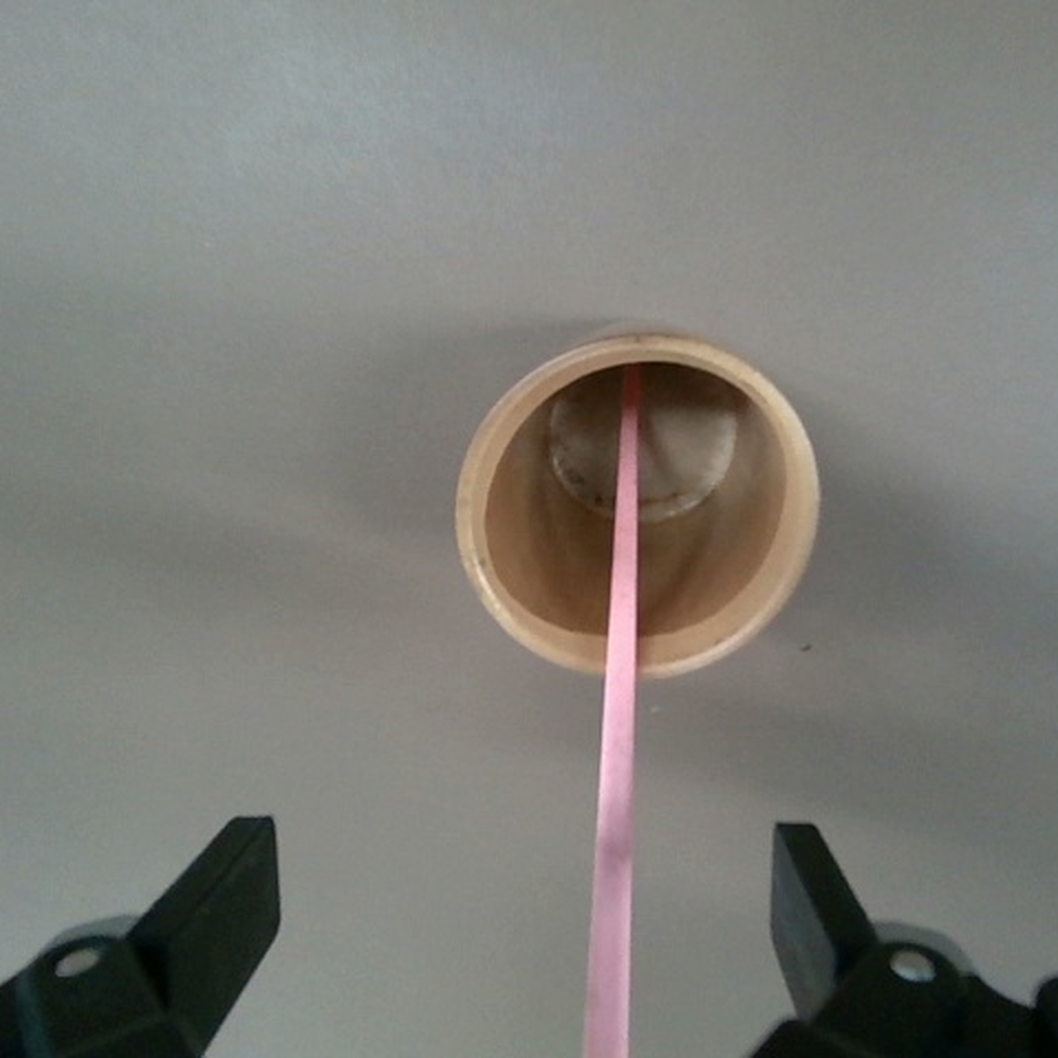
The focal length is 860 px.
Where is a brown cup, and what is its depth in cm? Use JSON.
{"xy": [724, 505], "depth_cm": 28.7}
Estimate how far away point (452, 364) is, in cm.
31.6
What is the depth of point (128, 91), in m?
0.298
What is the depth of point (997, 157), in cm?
28.6
